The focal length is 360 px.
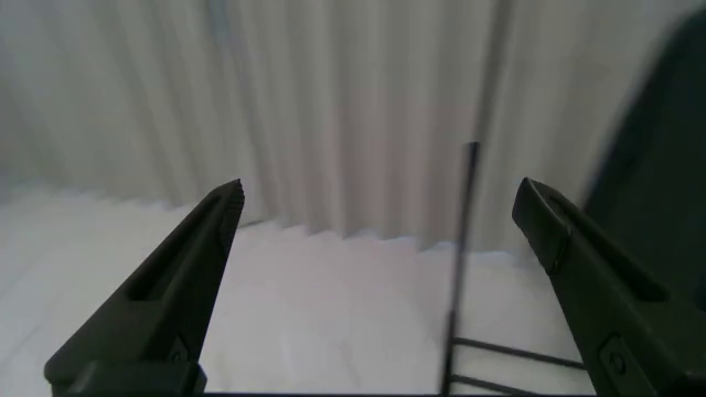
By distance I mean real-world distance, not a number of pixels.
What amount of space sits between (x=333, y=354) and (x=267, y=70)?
3.686 ft

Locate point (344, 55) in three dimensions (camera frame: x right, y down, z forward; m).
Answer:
(-0.018, -0.554, 1.358)

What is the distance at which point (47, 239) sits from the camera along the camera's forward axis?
187.9 centimetres

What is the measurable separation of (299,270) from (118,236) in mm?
1033

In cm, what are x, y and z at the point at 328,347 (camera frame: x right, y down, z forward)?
(-7.4, 51.4, 124.8)

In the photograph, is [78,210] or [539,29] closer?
[539,29]

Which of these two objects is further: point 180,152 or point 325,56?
point 180,152

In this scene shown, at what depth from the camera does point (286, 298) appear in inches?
57.31

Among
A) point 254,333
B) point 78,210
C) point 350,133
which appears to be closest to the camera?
point 254,333

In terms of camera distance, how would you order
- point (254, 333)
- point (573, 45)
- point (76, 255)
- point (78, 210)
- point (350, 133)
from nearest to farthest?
point (573, 45), point (254, 333), point (350, 133), point (76, 255), point (78, 210)

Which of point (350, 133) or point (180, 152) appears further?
point (180, 152)

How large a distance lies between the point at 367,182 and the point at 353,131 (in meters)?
0.255

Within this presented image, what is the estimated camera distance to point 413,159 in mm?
1527

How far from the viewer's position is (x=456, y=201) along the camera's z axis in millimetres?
1570

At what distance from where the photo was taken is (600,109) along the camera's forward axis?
119.6 centimetres

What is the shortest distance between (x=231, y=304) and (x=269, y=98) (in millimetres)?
870

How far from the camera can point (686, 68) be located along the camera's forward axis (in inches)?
27.11

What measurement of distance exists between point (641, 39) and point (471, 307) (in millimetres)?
1036

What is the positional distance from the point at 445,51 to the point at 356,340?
42.37 inches

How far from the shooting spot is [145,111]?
70.28 inches

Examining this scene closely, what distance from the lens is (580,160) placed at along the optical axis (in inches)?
51.34

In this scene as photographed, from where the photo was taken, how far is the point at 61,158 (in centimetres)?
215.1

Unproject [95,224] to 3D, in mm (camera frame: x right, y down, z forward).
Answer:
(-1415, 130, 1975)
